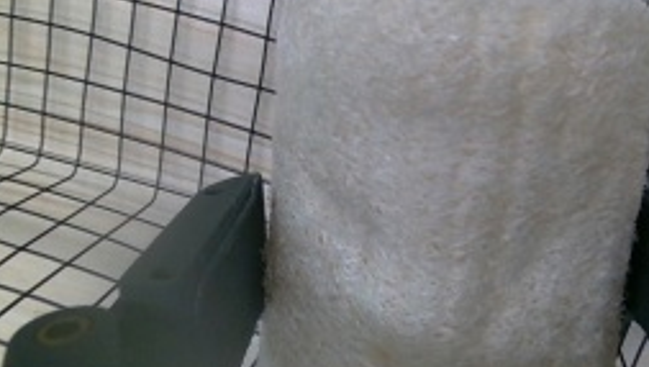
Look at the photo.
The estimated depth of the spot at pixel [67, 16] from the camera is 7 inches.
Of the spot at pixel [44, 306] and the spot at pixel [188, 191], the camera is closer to the spot at pixel [188, 191].
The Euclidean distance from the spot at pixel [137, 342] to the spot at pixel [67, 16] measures 5 inches.
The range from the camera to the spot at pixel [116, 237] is 7 inches.
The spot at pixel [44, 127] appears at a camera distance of 7 inches.
